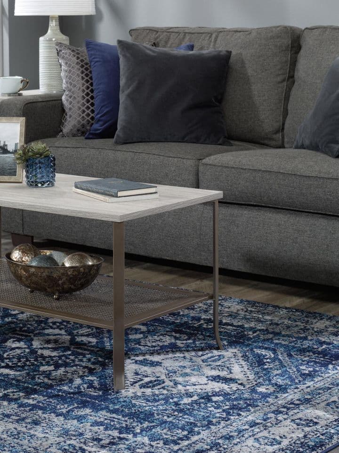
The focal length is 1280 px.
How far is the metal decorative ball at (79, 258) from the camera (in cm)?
362.6
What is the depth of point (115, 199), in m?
3.449
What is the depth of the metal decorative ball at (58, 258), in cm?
371.3
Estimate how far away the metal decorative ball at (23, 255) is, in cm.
377.7
